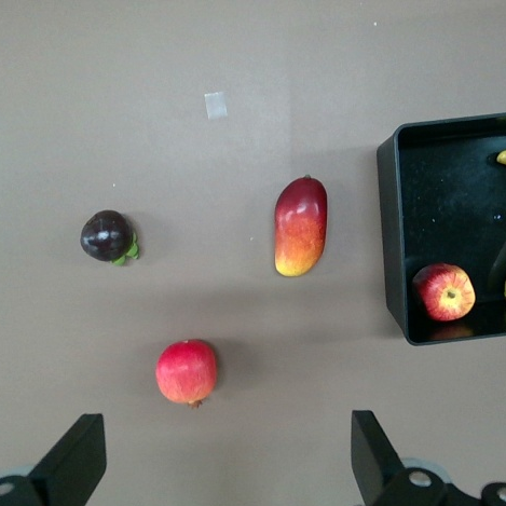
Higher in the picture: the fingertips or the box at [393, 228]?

the box at [393, 228]

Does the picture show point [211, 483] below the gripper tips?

yes

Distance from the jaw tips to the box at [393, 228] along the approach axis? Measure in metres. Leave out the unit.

0.321

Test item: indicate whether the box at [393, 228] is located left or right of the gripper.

right

